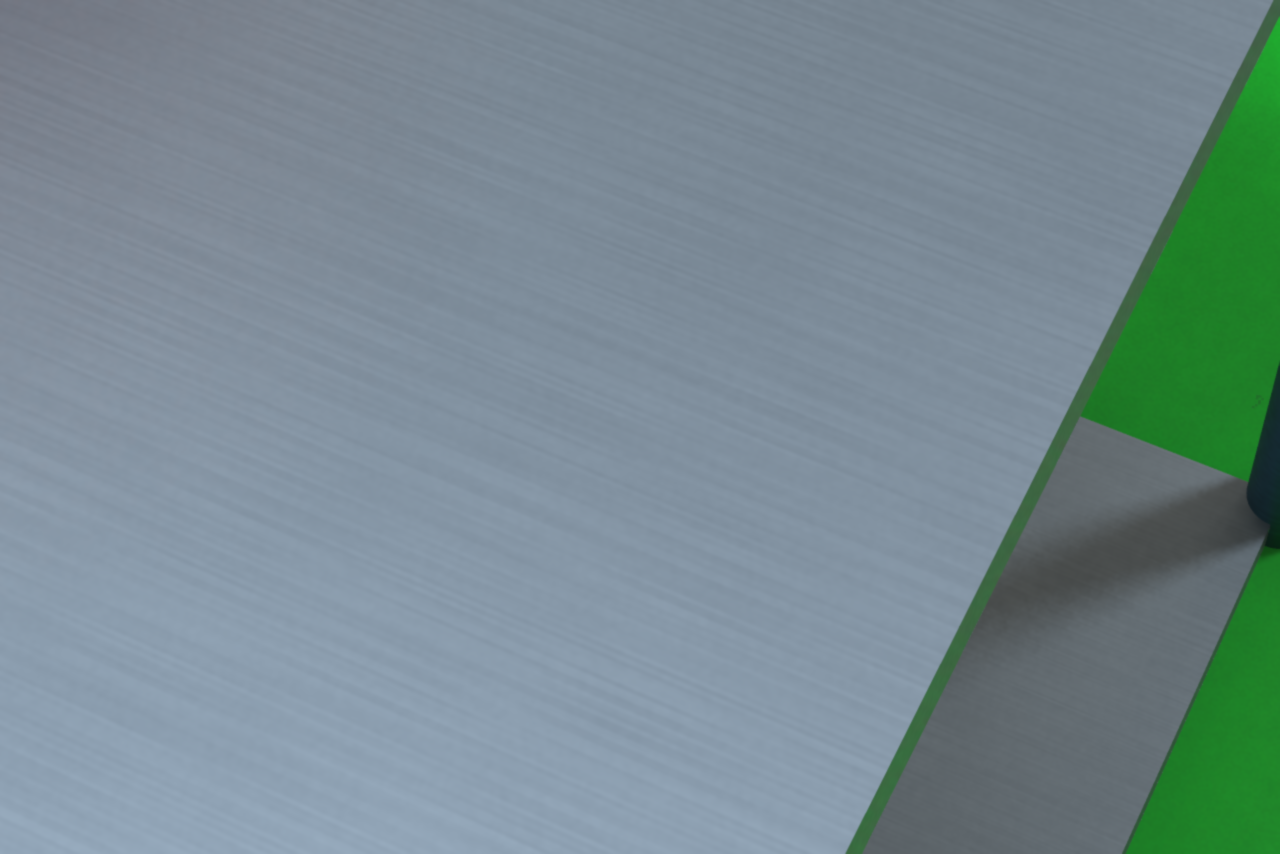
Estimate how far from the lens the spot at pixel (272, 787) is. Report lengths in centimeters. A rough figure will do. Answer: 24
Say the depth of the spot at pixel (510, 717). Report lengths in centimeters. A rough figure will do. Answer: 24
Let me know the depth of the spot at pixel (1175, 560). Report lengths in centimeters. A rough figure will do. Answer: 52
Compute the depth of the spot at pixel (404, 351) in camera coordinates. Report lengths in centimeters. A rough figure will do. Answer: 26
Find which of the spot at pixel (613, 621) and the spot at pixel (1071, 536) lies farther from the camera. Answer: spot at pixel (1071, 536)
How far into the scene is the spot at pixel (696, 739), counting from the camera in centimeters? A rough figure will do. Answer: 24
